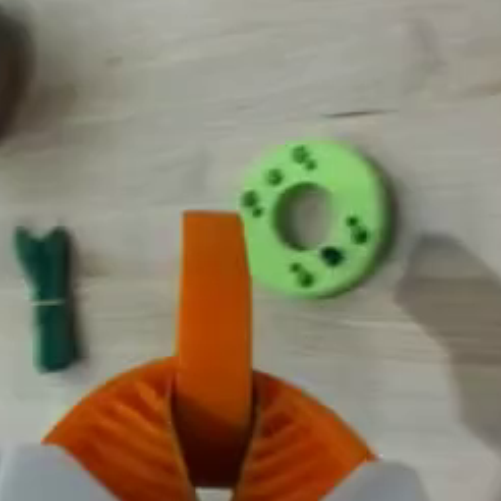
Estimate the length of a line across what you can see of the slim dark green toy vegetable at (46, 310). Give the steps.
Physical span ≈ 9.2 cm
Endpoints: (42, 237), (51, 371)
Span in the image = sqrt((51 - 42)^2 + (371 - 237)^2) = 134 px
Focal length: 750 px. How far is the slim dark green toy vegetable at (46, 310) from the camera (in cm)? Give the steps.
Depth = focal length * physical span / span in the image = 750 * 9.2 / 134 = 51.5 cm
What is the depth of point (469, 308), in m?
0.384
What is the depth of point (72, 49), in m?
0.519
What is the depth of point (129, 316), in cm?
49.5
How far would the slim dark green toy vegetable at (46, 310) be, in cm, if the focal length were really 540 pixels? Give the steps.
Depth = focal length * physical span / span in the image = 540 * 9.2 / 134 = 37.1 cm
